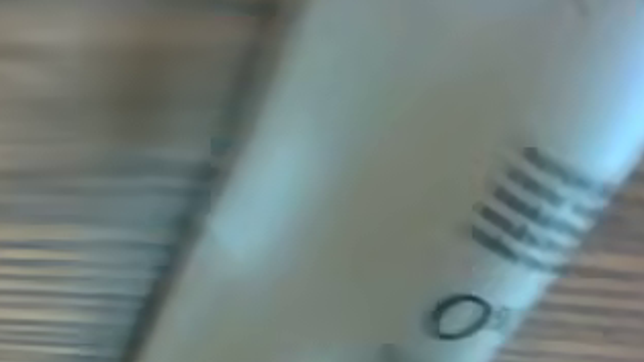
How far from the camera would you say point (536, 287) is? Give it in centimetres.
The camera is 12.0 cm from point (536, 287).
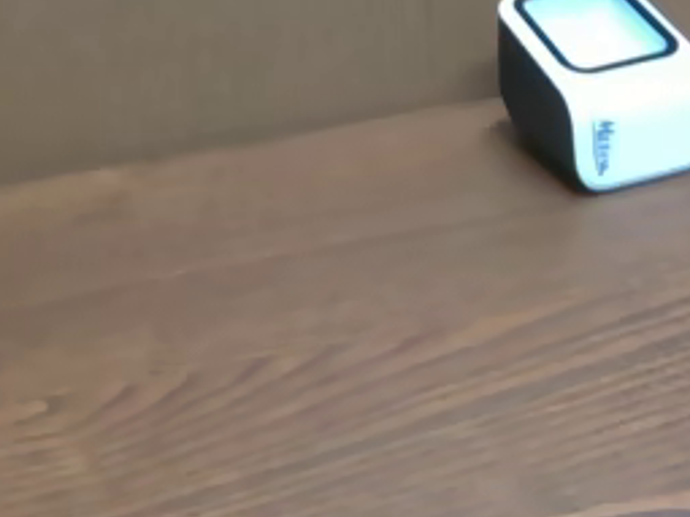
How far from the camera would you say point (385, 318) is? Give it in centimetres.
The camera is 42.4 cm from point (385, 318).
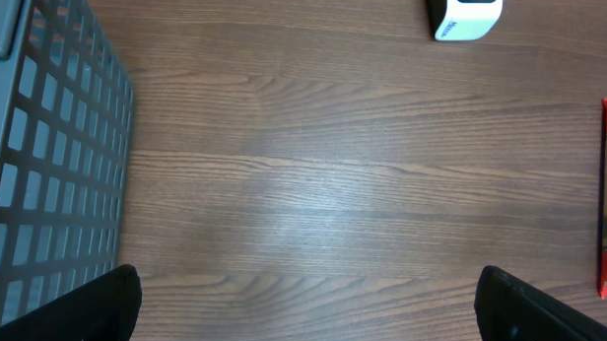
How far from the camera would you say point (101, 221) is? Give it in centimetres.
The camera is 33.9 cm from point (101, 221).
